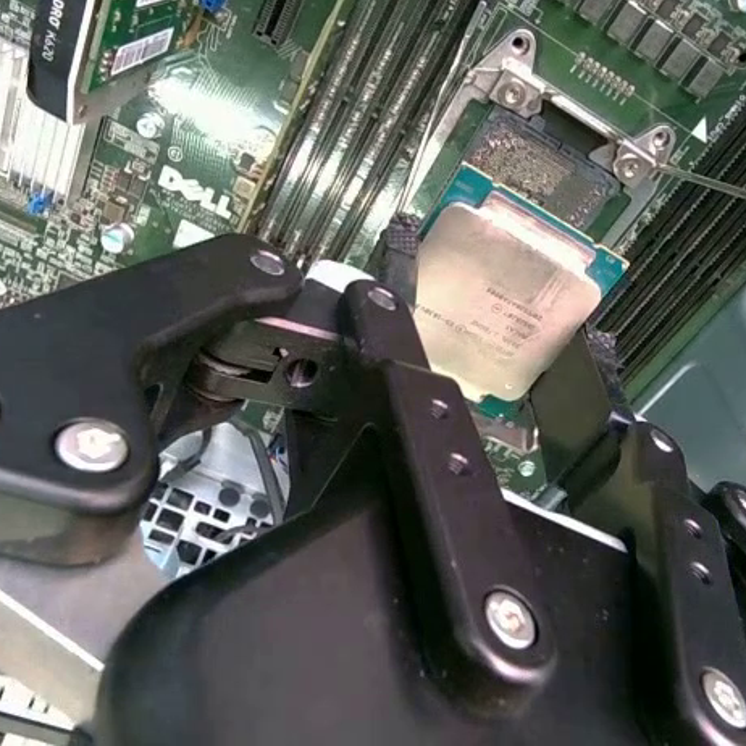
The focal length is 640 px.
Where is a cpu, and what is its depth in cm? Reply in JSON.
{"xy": [509, 301], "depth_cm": 14.5}
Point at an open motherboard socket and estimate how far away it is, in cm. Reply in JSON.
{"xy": [556, 144], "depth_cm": 20.9}
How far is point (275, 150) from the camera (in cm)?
21.5
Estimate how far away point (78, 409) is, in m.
0.064
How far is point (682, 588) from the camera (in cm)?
7.9
